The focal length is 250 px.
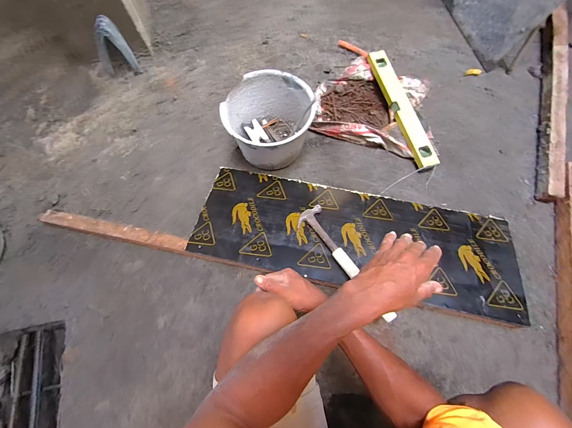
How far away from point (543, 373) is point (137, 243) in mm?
1185

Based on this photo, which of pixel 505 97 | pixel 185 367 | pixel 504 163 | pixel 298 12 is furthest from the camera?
pixel 298 12

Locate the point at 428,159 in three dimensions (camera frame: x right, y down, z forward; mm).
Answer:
(477, -181, 848)

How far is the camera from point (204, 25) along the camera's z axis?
113.7 centimetres

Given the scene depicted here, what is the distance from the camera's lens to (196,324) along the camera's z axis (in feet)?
2.365

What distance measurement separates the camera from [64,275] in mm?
780

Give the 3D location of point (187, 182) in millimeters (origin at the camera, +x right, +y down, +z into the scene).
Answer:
(-355, -116, 917)

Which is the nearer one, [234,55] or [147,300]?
[147,300]

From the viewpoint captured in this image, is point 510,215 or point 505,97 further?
point 505,97

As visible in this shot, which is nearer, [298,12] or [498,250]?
[498,250]

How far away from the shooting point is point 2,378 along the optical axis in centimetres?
69.4

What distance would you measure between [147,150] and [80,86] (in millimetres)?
458

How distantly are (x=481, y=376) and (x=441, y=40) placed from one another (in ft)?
4.131

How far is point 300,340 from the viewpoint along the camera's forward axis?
326 mm

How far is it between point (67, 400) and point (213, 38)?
4.421ft

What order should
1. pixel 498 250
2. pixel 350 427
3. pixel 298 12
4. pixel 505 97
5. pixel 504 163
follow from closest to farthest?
pixel 350 427 < pixel 498 250 < pixel 504 163 < pixel 505 97 < pixel 298 12

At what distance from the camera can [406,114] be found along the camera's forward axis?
891 mm

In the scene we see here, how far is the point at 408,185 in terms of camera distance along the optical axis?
858mm

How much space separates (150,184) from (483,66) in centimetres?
137.4

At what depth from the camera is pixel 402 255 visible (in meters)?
0.366

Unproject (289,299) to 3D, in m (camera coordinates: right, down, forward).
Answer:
(0.007, 0.150, 0.445)

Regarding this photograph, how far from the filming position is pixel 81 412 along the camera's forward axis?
2.089ft

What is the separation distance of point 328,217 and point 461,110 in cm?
69.6
